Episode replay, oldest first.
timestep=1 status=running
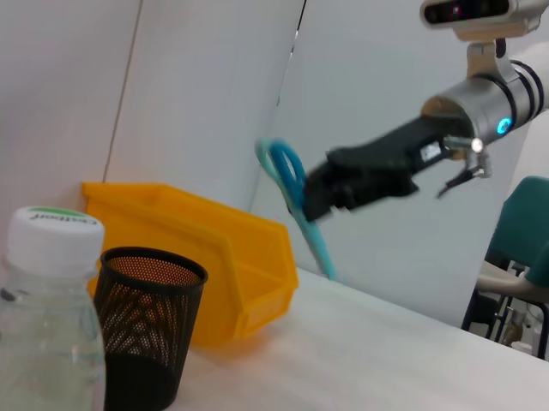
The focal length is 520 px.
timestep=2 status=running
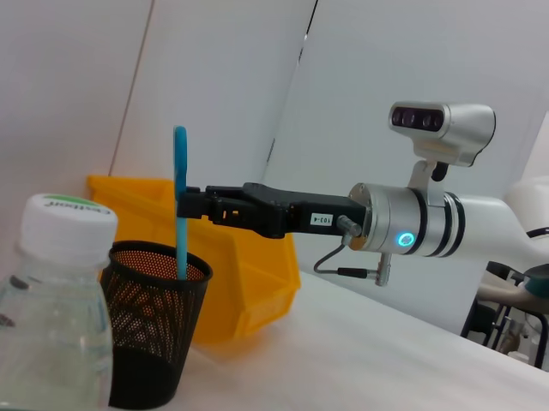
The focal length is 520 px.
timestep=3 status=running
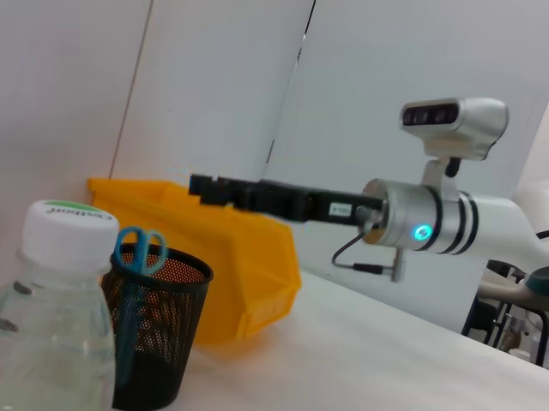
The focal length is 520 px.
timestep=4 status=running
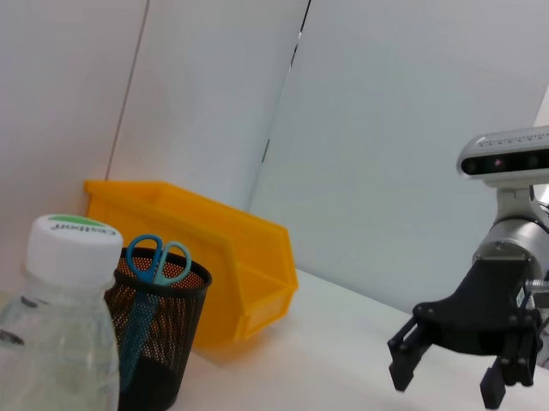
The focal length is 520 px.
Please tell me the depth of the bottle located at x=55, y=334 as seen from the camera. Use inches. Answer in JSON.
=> {"value_in": 7.5}
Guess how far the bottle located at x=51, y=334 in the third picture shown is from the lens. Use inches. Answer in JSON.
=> {"value_in": 7.5}
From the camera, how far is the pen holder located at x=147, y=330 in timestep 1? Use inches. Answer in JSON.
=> {"value_in": 14.9}
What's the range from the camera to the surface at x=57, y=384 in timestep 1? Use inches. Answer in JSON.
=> {"value_in": 7.6}
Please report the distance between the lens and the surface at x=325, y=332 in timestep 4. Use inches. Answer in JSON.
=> {"value_in": 26.0}
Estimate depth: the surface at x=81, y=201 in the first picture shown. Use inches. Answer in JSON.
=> {"value_in": 21.7}
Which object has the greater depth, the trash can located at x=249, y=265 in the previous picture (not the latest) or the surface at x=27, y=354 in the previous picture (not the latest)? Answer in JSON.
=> {"value": "trash can located at x=249, y=265 in the previous picture (not the latest)"}
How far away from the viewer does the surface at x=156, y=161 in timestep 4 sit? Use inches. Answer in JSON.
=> {"value_in": 25.4}
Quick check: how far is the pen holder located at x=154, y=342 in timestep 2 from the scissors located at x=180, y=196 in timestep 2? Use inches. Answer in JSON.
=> {"value_in": 4.3}
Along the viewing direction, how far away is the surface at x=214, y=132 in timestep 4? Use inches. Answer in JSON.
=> {"value_in": 29.4}
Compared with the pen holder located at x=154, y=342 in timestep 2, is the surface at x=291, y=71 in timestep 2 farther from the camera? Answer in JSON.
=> {"value": true}
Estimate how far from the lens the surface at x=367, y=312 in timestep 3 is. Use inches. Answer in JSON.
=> {"value_in": 30.7}
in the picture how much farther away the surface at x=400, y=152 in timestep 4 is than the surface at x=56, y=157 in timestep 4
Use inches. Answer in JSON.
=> {"value_in": 14.0}
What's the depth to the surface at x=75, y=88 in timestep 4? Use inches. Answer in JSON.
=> {"value_in": 19.2}
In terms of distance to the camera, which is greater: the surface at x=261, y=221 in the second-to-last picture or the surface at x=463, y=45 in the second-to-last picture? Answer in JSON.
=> {"value": "surface at x=463, y=45 in the second-to-last picture"}
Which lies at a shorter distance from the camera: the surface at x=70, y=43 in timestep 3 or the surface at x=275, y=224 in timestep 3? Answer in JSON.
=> {"value": "surface at x=70, y=43 in timestep 3"}
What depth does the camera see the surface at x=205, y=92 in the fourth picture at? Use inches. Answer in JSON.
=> {"value_in": 27.1}
